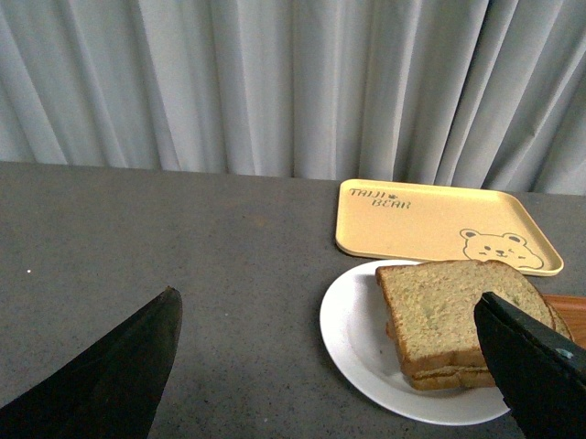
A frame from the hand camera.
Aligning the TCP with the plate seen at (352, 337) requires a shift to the right.
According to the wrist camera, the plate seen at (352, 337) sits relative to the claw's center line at 0.218 m down.
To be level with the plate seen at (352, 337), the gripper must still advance 0.188 m.
